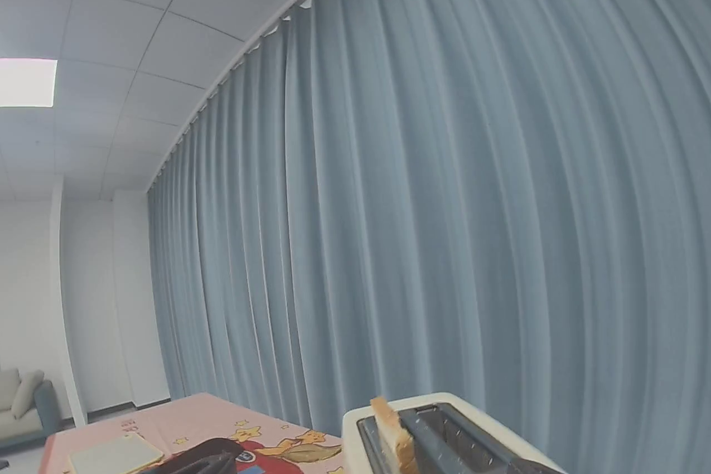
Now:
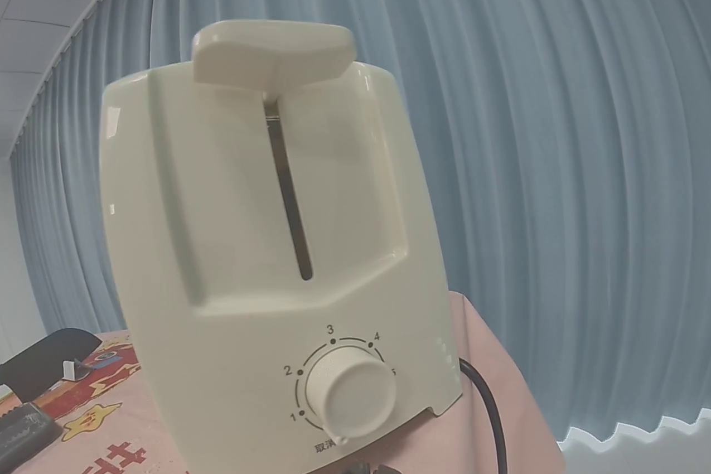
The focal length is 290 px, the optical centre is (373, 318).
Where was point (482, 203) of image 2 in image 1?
[605, 334]
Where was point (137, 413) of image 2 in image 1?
out of view
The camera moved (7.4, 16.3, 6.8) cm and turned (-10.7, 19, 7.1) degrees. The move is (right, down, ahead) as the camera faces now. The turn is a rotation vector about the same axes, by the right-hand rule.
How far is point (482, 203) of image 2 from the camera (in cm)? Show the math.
In image 1: (605, 334)
Lens distortion: too large to triangulate
Depth ≈ 75.9 cm
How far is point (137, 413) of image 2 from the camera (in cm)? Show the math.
In image 1: out of view, so can't triangulate
Depth ≈ 18.8 cm
